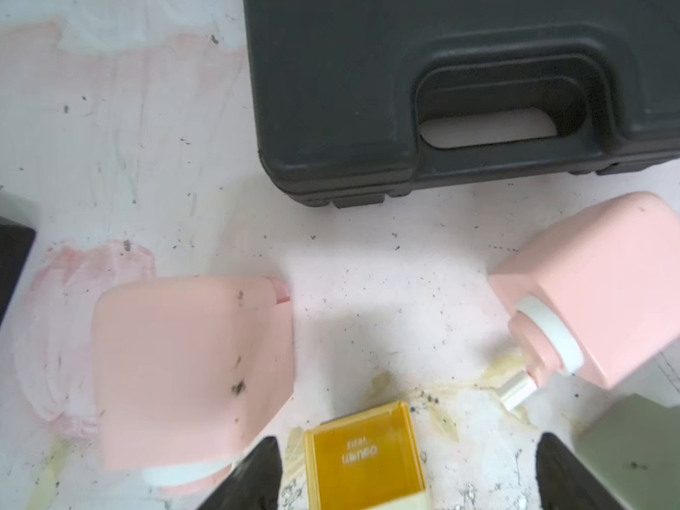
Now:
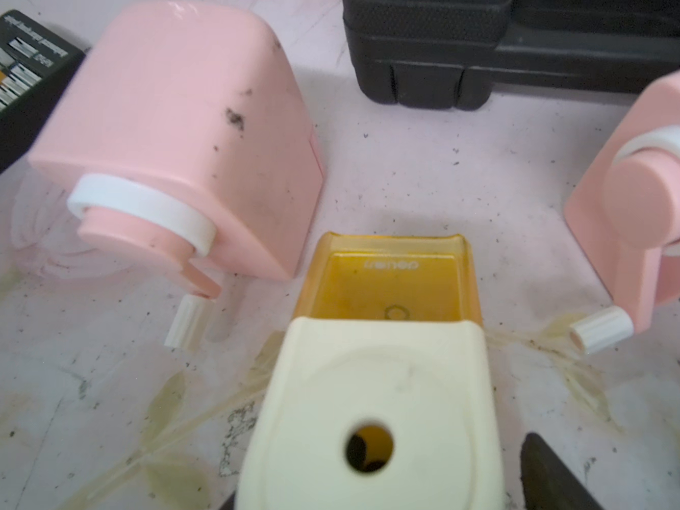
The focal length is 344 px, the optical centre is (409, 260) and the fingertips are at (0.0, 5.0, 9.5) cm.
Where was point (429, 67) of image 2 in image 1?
[358, 194]
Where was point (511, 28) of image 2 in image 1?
[424, 158]
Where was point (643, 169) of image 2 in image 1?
[524, 335]
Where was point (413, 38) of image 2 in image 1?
[341, 188]
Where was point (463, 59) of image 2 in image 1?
[388, 188]
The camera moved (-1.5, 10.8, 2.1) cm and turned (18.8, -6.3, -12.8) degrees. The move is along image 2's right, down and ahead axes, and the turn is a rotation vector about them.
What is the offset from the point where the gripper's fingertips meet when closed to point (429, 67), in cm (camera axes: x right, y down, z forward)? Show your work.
In image 1: (358, 194)
Lens distortion: small
With the camera's turn undone = (358, 194) rotated by (-18.8, 6.3, 12.8) degrees = (400, 302)
Shift in y = 302 - 67 = 235 px
Pixels from centre = 302 - 260 = 42 px
Depth = (focal length · move down - pixels from centre · move ahead) / shift = (344 · 10.8 - 42 · 2.1) / 235 = (3715.2 - 88.2) / 235 = 3627 / 235 = 15.4 cm
Right of the camera ≈ 0.9 cm
Down from the camera ≈ -8.1 cm
Offset = (right, down, depth) - fingertips = (0.9, -8.1, 15.4) - (0.0, 5.0, 9.5) = (0.9, -13.1, 5.9) cm
Between the fingers? no
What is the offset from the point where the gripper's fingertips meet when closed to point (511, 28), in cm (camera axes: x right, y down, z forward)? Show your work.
In image 1: (424, 158)
Lens distortion: small
With the camera's turn undone = (424, 158) rotated by (-18.8, 6.3, 12.8) degrees = (470, 282)
Shift in y = 282 - 28 = 254 px
Pixels from centre = 282 - 260 = 22 px
Depth = (focal length · move down - pixels from centre · move ahead) / shift = (344 · 10.8 - 22 · 2.1) / 254 = (3715.2 - 46.2) / 254 = 3669 / 254 = 14.4 cm
Right of the camera ≈ 4.3 cm
Down from the camera ≈ -9.1 cm
Offset = (right, down, depth) - fingertips = (4.3, -9.1, 14.4) - (0.0, 5.0, 9.5) = (4.3, -14.1, 4.9) cm
Between the fingers? no
